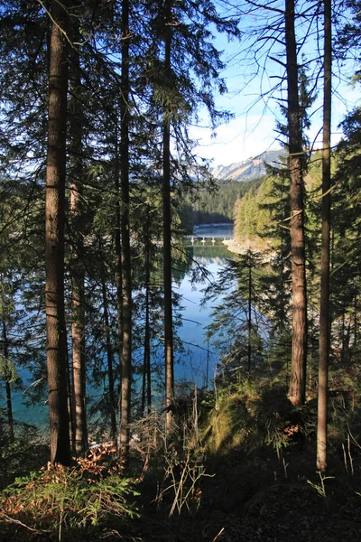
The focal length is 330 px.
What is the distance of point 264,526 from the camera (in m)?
3.19

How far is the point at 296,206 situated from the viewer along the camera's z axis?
587cm

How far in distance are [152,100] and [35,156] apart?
2.11 metres

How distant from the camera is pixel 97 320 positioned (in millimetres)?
10094

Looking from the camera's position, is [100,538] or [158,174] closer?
[100,538]

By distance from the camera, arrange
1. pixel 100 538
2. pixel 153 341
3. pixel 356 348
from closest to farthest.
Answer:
pixel 100 538 → pixel 356 348 → pixel 153 341

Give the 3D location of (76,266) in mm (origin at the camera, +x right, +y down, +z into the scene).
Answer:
(-2280, -109, 7246)

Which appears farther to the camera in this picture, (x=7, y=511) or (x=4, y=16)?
(x=4, y=16)

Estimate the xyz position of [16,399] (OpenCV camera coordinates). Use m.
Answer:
(-7.97, 6.25, 16.11)

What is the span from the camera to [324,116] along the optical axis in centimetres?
388

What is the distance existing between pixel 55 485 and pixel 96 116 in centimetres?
469

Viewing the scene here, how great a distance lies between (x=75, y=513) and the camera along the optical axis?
2828mm

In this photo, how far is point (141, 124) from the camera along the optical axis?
4.94m

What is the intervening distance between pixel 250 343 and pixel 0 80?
10027mm

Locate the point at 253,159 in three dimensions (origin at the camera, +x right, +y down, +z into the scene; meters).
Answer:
(1.18, -1.81, 5.38)

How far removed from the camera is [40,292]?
5949 mm

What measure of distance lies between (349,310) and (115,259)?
1125cm

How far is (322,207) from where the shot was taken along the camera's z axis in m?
4.18

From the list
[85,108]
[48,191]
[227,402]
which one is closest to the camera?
[48,191]

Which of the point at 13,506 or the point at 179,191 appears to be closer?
the point at 13,506

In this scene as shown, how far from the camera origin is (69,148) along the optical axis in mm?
6367

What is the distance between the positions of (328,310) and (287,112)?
3.88m

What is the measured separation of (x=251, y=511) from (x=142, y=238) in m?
7.90
